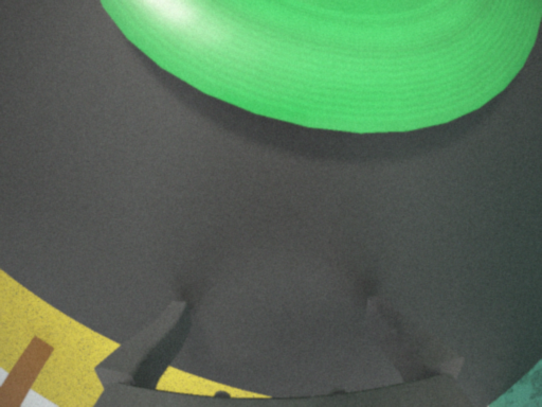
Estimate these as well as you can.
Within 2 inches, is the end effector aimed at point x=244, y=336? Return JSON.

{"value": true}

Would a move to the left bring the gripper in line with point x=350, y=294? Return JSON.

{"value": false}

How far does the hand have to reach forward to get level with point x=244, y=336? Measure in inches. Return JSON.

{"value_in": 0.4}

